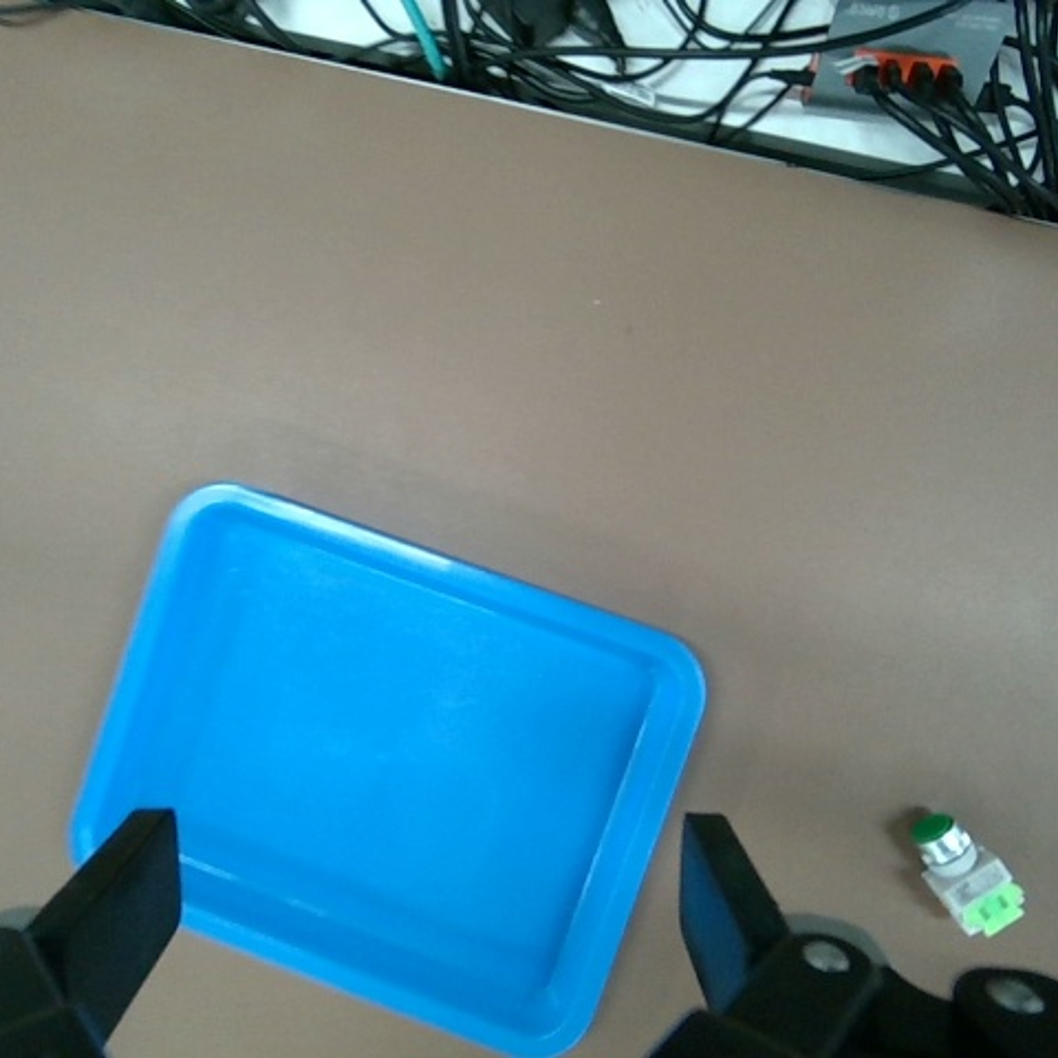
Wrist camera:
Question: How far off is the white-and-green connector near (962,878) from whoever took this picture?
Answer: around 47.5 cm

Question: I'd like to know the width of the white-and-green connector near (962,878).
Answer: around 4.0 cm

